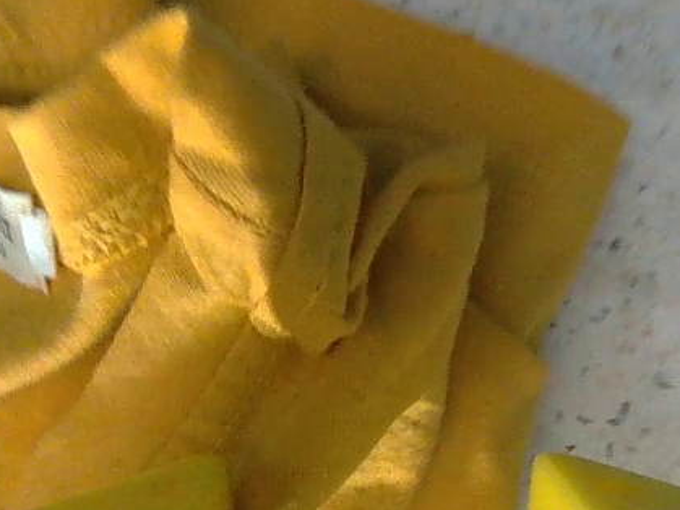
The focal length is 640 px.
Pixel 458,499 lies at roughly one hundred twenty-three millimetres from the camera.
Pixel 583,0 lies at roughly one hundred fifteen millimetres from the camera.
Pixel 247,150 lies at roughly eighty-eight millimetres from the camera.
